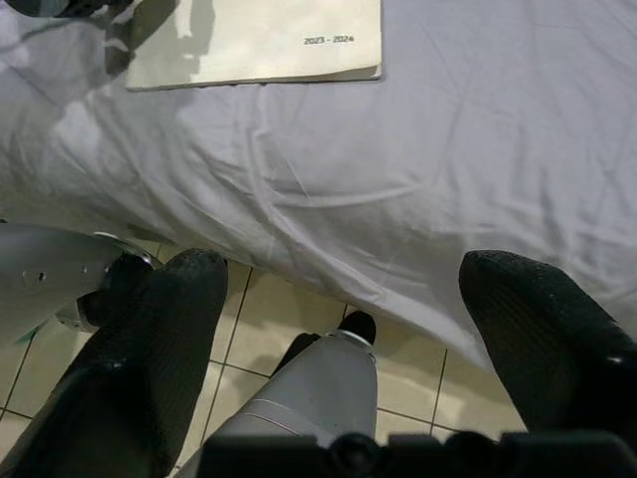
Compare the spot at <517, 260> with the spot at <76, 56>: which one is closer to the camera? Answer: The spot at <517, 260>.
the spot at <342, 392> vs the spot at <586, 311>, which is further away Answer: The spot at <342, 392>.
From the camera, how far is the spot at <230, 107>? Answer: 11.4 in.
